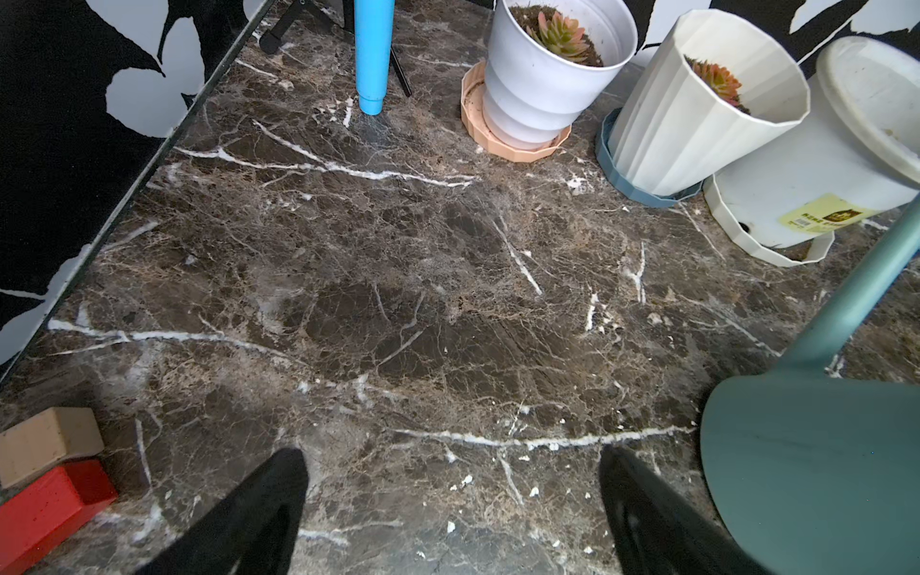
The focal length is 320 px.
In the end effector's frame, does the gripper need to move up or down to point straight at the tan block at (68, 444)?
Down.
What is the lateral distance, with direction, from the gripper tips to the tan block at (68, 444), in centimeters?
Left 23.0 centimetres.
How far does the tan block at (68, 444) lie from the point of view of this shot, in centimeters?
19.3 centimetres.
